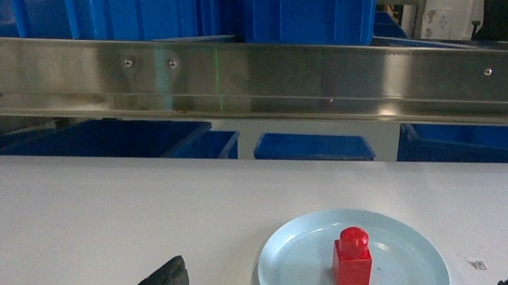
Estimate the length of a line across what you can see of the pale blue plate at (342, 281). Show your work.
Physical size ~ 17.7 cm
Endpoints: (258, 281), (450, 281)
Apparent size = 450 - 258 = 192 px
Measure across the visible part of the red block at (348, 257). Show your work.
Physical size ~ 3.3 cm
Endpoints: (334, 257), (371, 257)
Apparent size = 371 - 334 = 37 px
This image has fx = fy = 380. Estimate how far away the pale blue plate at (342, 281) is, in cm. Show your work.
Depth = focal length * physical size / apparent size = 380 * 17.7 / 192 = 35.0 cm
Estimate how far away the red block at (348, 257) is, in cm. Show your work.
Depth = focal length * physical size / apparent size = 380 * 3.3 / 37 = 33.9 cm
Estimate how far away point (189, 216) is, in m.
0.464
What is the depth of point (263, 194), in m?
0.511
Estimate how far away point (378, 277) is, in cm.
37.6
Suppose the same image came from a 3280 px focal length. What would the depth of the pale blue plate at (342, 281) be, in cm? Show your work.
Depth = focal length * physical size / apparent size = 3280 * 17.7 / 192 = 302.4 cm
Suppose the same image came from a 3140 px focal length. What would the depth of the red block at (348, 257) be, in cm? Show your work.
Depth = focal length * physical size / apparent size = 3140 * 3.3 / 37 = 280.1 cm
